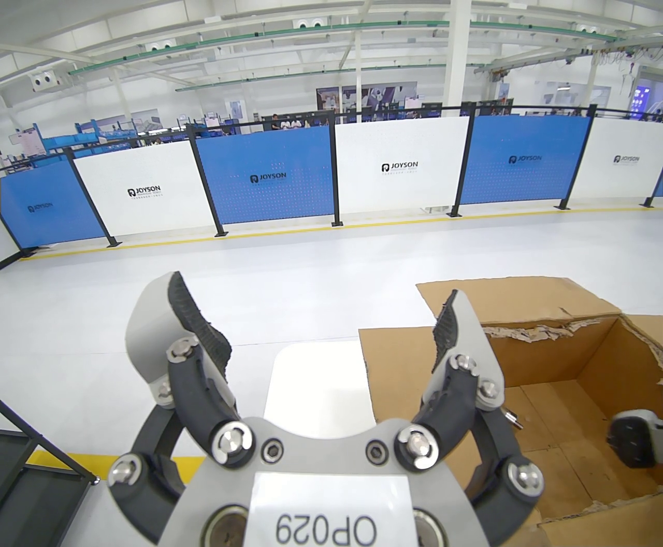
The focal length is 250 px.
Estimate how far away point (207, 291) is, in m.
1.93
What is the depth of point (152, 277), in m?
2.19
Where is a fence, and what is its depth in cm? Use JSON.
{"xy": [404, 171], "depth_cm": 271.5}
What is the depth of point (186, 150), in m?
2.53
